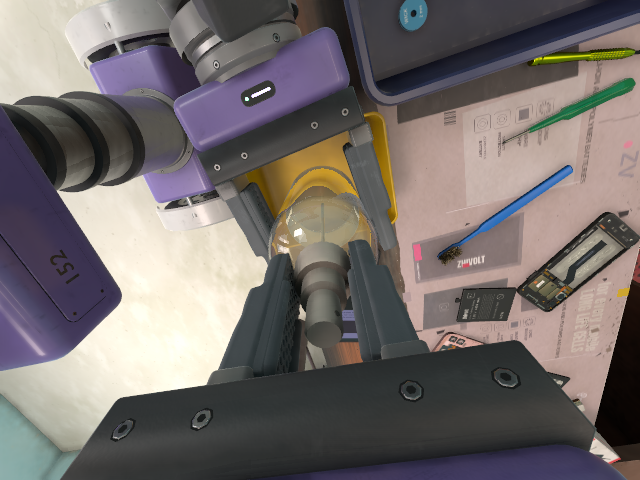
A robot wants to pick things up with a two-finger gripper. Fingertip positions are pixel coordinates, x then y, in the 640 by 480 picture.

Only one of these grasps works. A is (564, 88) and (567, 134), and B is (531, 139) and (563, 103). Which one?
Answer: A

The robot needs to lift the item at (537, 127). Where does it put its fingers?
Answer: [[560, 97], [564, 128]]

